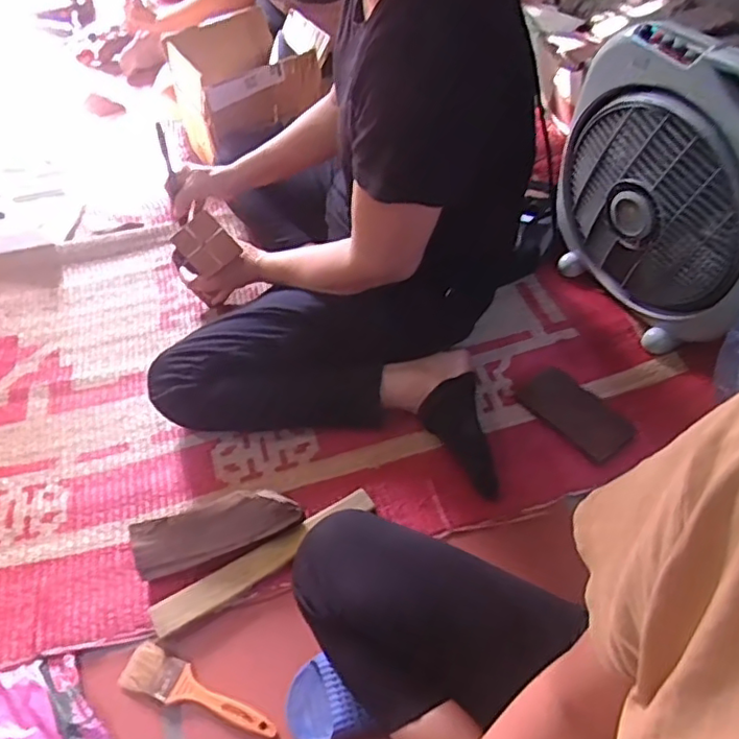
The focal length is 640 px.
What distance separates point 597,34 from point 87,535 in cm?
138.7

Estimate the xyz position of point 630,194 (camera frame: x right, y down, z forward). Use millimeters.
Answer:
(348, -233, 859)

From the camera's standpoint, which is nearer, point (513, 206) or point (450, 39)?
point (450, 39)

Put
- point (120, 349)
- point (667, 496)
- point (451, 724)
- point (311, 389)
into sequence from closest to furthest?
point (667, 496) < point (451, 724) < point (311, 389) < point (120, 349)

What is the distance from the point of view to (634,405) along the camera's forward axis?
2.941ft

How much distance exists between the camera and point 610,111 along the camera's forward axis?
83.7 centimetres

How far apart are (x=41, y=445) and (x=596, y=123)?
2.885 ft

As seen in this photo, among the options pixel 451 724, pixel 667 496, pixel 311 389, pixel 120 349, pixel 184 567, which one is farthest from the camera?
pixel 120 349

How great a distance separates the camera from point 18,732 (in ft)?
2.21

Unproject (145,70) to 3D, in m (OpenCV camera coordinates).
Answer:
(-0.528, -0.705, 1.521)

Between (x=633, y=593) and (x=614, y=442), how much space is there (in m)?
0.58

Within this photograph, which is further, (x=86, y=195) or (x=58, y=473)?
(x=86, y=195)

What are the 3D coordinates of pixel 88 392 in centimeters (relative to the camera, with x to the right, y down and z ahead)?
(-42.0, 3.5, 96.2)

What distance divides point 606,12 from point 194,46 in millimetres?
915

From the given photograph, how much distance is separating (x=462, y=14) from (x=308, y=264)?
0.34 m

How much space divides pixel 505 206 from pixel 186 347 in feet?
1.97

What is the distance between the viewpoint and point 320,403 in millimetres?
865

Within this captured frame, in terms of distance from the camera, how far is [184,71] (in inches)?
45.36

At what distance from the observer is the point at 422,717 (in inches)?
22.11

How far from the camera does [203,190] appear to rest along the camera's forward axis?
3.330ft

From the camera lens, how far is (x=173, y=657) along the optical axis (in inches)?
28.12

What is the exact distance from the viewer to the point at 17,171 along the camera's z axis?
1.29 meters

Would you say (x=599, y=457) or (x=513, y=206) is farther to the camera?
(x=513, y=206)
